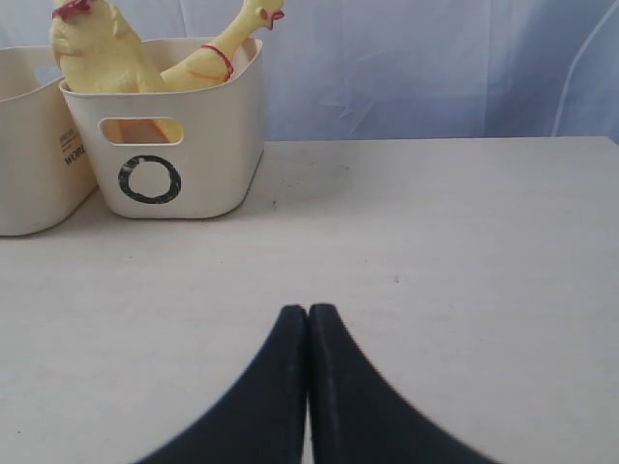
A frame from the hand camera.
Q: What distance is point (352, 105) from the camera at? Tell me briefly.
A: Close to 79.7 centimetres.
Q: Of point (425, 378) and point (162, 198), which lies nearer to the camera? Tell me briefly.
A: The nearer one is point (425, 378).
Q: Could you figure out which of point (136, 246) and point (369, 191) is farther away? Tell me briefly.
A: Looks like point (369, 191).
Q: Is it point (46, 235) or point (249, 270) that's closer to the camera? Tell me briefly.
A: The closer one is point (249, 270).
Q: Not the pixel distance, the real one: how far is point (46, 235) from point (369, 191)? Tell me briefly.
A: Approximately 34.9 centimetres.
